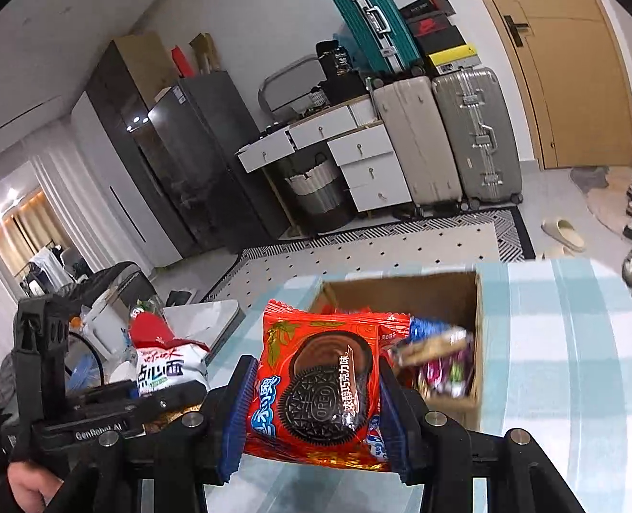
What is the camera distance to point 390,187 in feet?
6.429

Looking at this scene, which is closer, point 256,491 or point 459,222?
point 256,491

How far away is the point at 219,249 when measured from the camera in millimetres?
3135

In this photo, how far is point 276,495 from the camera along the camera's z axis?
26.6cm

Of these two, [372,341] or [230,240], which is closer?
[372,341]

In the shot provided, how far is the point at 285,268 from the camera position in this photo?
2.077m

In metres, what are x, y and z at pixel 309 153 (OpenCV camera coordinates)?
(-0.049, -0.796, 2.158)

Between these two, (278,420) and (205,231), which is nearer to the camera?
(278,420)

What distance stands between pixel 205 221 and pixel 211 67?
1.633 meters

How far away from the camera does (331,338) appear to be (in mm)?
107

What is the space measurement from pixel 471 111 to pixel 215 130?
194.6cm

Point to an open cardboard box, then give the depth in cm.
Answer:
[443, 291], 32.5 cm

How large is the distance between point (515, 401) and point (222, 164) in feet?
8.257

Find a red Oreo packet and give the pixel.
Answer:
(318, 391)

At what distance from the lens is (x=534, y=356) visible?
27.9cm

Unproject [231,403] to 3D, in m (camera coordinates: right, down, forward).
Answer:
(-0.026, 0.045, 0.079)

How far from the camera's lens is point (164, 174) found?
2802 mm

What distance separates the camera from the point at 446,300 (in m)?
0.328

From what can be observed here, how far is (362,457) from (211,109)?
2695mm
